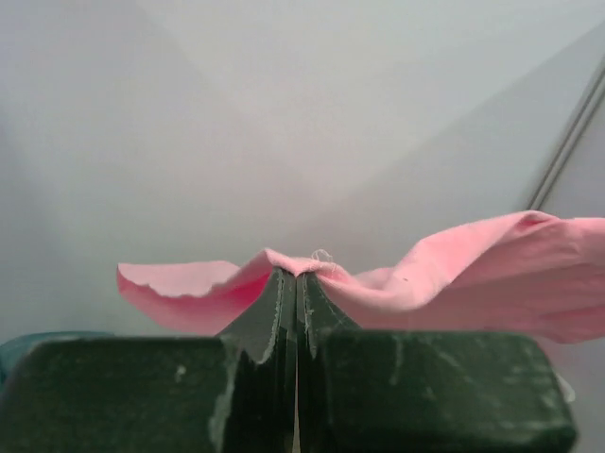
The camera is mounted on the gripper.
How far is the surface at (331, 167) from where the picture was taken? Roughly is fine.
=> around 73 centimeters
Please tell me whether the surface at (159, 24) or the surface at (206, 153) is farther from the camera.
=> the surface at (206, 153)
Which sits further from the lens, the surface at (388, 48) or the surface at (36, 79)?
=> the surface at (388, 48)
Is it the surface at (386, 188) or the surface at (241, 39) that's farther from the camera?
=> the surface at (386, 188)
